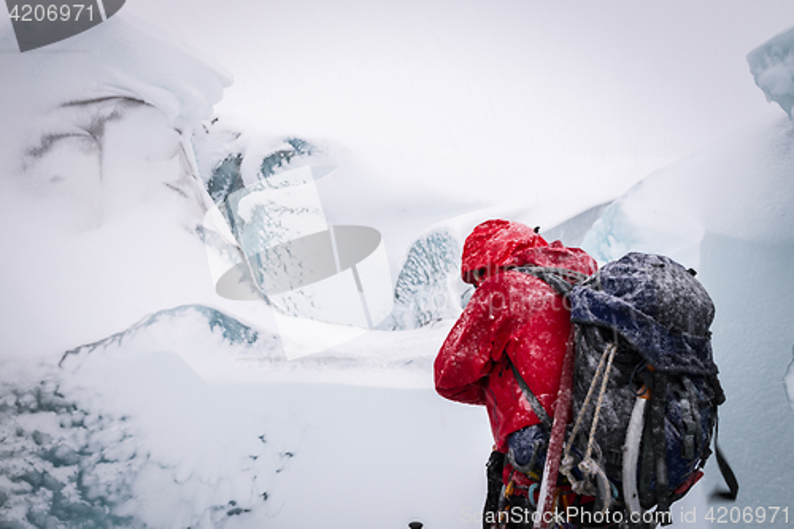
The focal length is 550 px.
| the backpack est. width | 0.45 meters |
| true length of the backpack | 0.64 meters |
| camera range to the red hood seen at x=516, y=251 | 1.59 meters |
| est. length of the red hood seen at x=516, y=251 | 0.38 meters |
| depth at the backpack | 1.32 meters |
